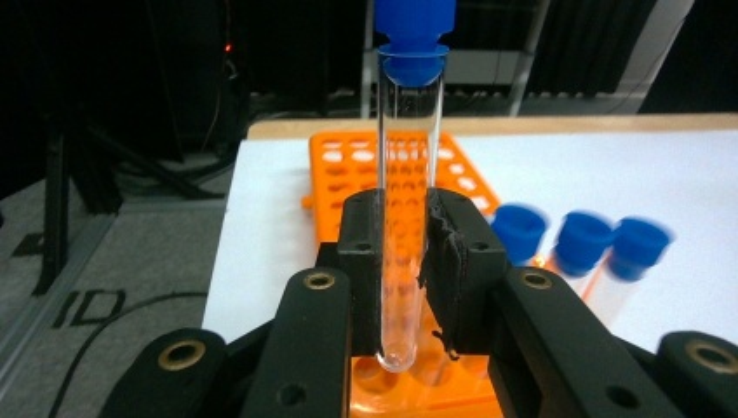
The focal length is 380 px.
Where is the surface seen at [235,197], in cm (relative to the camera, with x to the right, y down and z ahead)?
(-11.5, -1.1, 32.6)

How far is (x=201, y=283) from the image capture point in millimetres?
1052

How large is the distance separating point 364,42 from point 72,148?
1.127 meters

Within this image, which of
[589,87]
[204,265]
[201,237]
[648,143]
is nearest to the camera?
[648,143]

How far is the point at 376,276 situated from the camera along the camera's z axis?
0.079 metres

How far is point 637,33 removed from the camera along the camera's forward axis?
2.211 metres

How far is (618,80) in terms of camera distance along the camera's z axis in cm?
237.6

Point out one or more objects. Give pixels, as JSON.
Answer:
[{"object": "clear test tube", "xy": [404, 216]}]

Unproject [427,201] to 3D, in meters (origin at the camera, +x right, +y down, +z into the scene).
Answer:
(0.012, -0.002, 0.080)

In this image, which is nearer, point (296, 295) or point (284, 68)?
point (296, 295)

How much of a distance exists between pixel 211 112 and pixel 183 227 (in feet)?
1.436

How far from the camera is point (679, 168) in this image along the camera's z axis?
1.367 feet

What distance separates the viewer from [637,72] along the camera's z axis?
237.8 cm

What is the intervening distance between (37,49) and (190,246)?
64.2cm

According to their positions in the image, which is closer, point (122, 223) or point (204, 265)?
point (204, 265)

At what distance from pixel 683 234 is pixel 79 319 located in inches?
46.87

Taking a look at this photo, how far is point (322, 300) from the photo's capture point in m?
0.065

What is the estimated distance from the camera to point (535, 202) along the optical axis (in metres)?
0.345
